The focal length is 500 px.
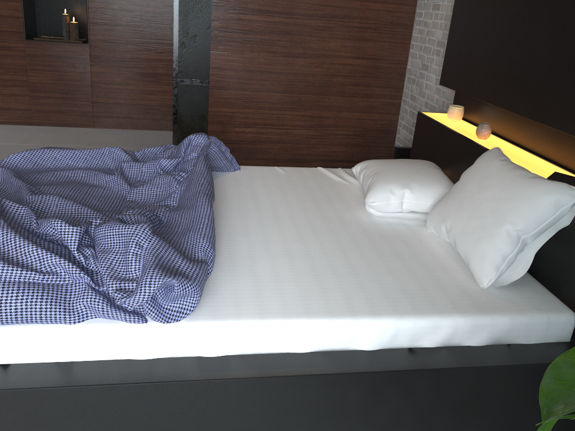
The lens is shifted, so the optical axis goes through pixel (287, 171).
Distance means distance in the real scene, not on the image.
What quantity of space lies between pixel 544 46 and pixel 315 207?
118 cm

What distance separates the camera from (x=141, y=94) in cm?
480

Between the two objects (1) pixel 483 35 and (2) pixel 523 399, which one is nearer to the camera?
(2) pixel 523 399

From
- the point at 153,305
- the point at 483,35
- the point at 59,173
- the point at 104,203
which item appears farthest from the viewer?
the point at 483,35

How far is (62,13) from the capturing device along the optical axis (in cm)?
478

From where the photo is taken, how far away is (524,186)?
175cm

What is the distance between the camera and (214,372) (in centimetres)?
139

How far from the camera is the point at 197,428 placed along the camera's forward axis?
1406mm

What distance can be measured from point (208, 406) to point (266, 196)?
1.14m

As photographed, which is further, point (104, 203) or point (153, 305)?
point (104, 203)

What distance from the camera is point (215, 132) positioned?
3.79 metres

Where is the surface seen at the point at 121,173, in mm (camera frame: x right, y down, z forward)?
(-735, 11, 2191)

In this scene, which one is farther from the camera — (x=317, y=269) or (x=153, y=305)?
(x=317, y=269)

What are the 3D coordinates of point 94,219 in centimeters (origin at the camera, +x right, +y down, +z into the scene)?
(-69, 17, 177)

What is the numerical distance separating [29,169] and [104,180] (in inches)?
14.1

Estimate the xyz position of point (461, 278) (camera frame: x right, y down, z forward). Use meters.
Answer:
(0.63, 0.39, 1.79)

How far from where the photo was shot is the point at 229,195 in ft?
7.74

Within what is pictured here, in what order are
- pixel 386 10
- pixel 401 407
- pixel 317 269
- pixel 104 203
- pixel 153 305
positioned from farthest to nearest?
pixel 386 10
pixel 104 203
pixel 317 269
pixel 401 407
pixel 153 305

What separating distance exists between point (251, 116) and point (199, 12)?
33.2 inches

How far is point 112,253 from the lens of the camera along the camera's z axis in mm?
1456

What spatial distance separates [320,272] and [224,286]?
1.15 ft

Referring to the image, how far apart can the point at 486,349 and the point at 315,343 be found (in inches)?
22.1

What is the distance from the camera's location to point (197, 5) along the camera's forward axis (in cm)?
356
